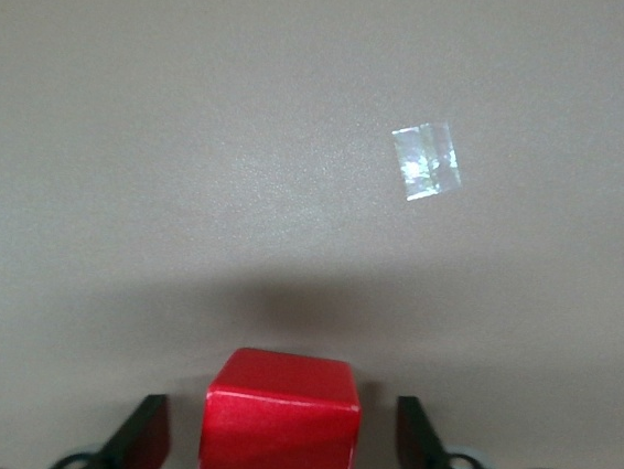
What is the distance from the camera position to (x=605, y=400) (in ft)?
0.589

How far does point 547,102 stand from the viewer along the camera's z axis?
18.1cm

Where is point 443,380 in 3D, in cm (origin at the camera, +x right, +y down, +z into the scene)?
(5.6, 6.2, 17.9)

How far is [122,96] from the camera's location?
180mm

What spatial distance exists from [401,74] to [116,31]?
12.2 cm

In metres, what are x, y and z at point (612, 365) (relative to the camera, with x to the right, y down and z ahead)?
(0.128, 0.056, 0.180)

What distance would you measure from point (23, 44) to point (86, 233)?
0.274 feet

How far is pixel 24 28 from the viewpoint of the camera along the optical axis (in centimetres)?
18.1

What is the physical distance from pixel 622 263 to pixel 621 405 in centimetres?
6.1

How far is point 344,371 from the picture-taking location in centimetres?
16.7

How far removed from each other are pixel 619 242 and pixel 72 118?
0.779 ft

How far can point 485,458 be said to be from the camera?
0.587 feet

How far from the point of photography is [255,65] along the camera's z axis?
0.593 ft

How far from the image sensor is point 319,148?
180 mm

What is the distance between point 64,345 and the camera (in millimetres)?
179

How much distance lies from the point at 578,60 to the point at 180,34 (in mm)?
168

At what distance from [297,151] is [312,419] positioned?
0.105 metres

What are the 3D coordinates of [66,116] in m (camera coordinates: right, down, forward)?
(-0.104, -0.050, 0.180)
